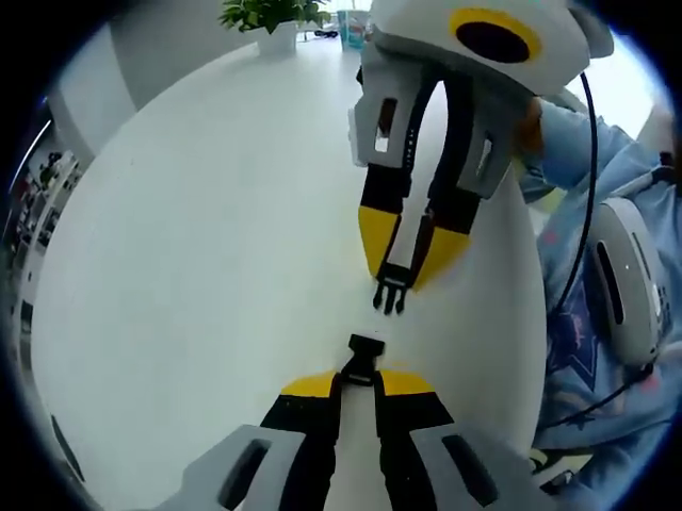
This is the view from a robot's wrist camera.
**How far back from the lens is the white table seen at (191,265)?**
around 0.154 metres

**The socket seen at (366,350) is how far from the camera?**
around 0.128 metres

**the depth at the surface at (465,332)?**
around 0.139 metres

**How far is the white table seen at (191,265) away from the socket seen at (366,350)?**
around 0.153 metres

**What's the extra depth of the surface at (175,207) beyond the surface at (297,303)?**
around 0.034 metres

